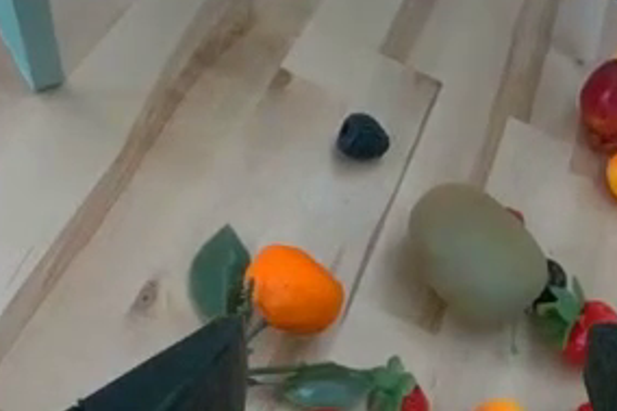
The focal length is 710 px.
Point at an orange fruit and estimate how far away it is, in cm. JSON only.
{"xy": [298, 294], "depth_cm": 28.6}
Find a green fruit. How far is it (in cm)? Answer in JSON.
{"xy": [483, 259], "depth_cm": 31.6}
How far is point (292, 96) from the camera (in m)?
0.383
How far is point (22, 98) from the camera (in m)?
0.339
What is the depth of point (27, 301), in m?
0.293
